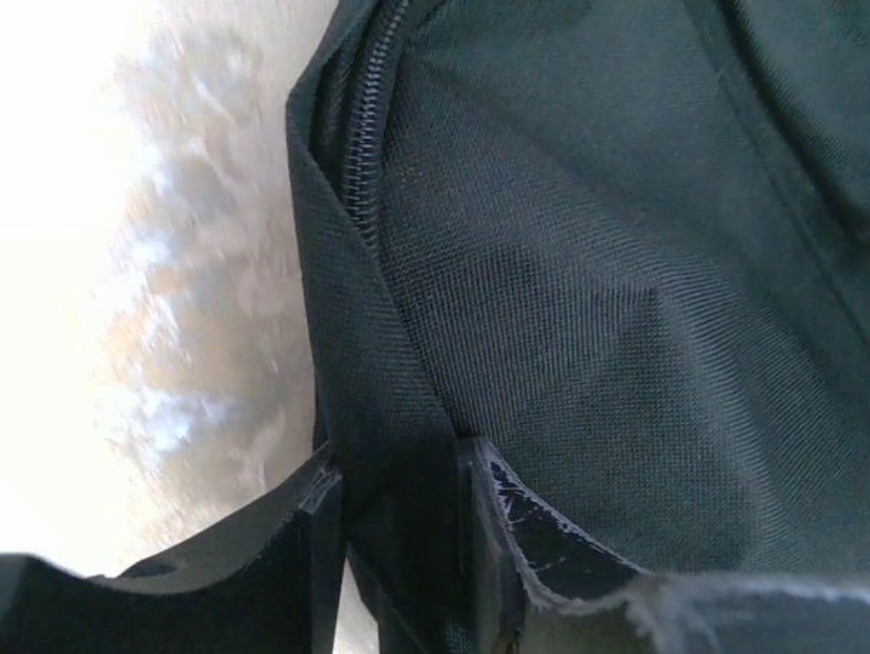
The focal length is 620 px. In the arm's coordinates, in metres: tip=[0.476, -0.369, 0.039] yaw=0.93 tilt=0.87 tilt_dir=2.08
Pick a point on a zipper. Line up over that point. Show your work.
Zipper: pixel (364, 157)
Going straight down, the gripper lands at: (412, 452)
Offset right in the picture ≈ -0.017 m
Offset up in the picture ≈ 0.066 m
Picture right, in the arm's axes = (cos(yaw), sin(yaw)) = (cos(0.93), sin(0.93)) = (0.598, 0.802)
Picture up, in the arm's axes = (-sin(yaw), cos(yaw)) = (-0.802, 0.598)
Move = offset right × picture right + offset up × picture up = -0.017 × (0.598, 0.802) + 0.066 × (-0.802, 0.598) = (-0.063, 0.026) m
Target = tip + move = (0.476, -0.369) + (-0.063, 0.026) = (0.413, -0.343) m
Distance to move = √((-0.063)² + 0.026²) = 0.068 m
Already lined up (within 0.02 m)? 0.068 ≥ 0.02, so no
